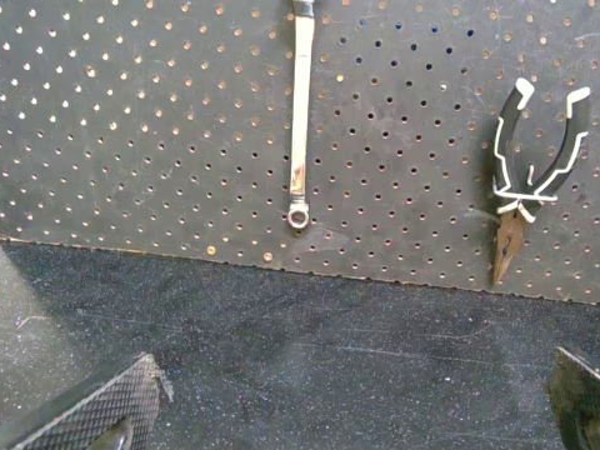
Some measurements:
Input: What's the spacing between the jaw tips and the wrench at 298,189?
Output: It measures 25.0 centimetres.
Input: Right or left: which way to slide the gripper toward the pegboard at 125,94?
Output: Going by the photo, left.
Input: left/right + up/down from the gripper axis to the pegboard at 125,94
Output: Go 18.9 centimetres to the left and 2.5 centimetres up.
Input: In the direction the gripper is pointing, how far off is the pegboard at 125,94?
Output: Still 25.0 centimetres.
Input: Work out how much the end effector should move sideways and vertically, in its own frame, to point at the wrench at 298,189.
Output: The sideways and vertical offset from the gripper's axis to the wrench at 298,189 is 5.3 centimetres to the left and 4.8 centimetres down.
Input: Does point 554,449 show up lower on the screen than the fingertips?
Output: Yes.
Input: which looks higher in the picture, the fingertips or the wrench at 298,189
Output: The wrench at 298,189 is higher in the picture.
